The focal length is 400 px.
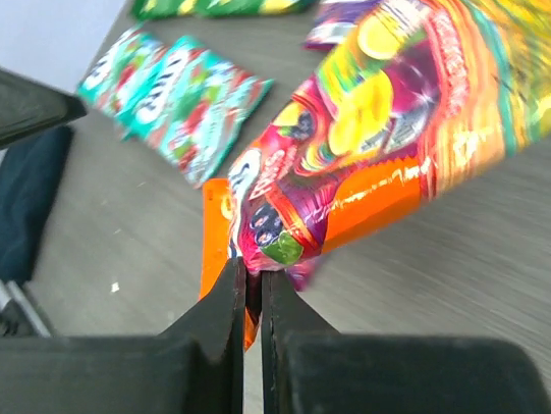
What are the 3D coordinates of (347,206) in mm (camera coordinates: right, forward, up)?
(20, 115, 0)

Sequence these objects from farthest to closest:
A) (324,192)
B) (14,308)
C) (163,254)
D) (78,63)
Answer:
(78,63), (14,308), (163,254), (324,192)

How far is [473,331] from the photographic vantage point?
267 millimetres

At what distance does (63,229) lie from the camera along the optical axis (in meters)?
0.545

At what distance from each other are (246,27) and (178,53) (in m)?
0.088

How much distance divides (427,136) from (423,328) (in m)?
0.210

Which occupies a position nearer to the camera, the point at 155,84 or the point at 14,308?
the point at 155,84

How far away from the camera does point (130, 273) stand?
17.70 inches

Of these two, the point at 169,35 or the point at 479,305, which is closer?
the point at 479,305

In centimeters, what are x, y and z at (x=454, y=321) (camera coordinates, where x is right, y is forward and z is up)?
(12.3, 27.5, -7.9)

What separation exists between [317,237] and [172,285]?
32.6 cm

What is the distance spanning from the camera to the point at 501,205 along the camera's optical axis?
0.283 meters

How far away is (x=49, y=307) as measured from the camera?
0.508 m

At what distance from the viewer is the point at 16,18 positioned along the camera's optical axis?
23.24 inches

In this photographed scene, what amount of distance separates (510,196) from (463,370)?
291mm

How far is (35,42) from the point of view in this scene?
2.030ft

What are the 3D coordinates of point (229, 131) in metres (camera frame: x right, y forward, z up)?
(-0.048, 0.420, 0.079)

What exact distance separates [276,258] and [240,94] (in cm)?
33.2

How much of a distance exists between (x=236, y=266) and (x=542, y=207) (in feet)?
0.779

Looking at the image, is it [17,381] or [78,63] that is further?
[78,63]

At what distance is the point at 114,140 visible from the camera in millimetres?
546

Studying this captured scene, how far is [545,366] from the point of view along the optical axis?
0.243 metres

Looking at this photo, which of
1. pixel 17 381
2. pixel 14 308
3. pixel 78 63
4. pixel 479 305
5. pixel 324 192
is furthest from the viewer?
pixel 78 63
